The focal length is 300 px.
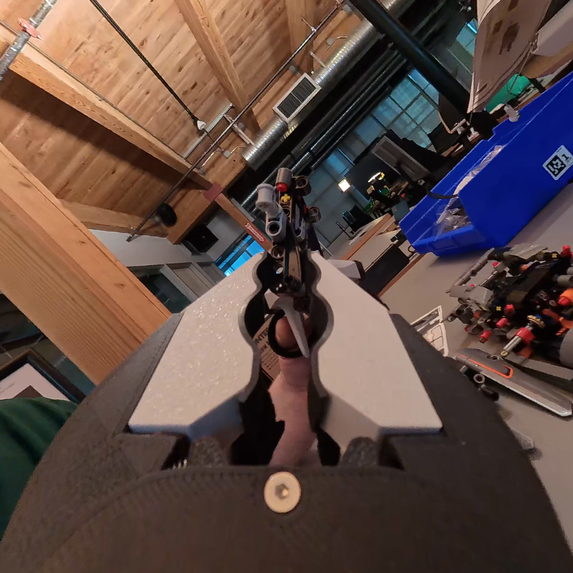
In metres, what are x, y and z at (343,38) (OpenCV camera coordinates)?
(0.861, -3.783, 4.555)

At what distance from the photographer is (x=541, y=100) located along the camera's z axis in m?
0.51

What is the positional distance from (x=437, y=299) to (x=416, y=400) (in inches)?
17.45

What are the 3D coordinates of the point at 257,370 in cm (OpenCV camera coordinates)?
(-0.7, 2.1, 7.5)

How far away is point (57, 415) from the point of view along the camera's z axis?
383 mm

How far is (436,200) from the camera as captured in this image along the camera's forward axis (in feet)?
2.02

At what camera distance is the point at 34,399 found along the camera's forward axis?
0.39 metres

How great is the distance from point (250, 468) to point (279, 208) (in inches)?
4.24

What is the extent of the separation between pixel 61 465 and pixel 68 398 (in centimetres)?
77.1

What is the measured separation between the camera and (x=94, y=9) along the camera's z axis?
2.28 meters

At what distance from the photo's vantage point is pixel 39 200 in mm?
744

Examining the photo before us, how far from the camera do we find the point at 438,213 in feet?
2.00

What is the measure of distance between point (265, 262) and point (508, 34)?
0.38 meters

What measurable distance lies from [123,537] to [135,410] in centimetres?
2.5

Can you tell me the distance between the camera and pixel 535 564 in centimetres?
4.6

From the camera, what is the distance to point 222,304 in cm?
9.7

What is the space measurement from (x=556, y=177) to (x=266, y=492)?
561 millimetres

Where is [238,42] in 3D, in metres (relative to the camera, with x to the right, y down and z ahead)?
(-0.591, -3.008, 3.690)
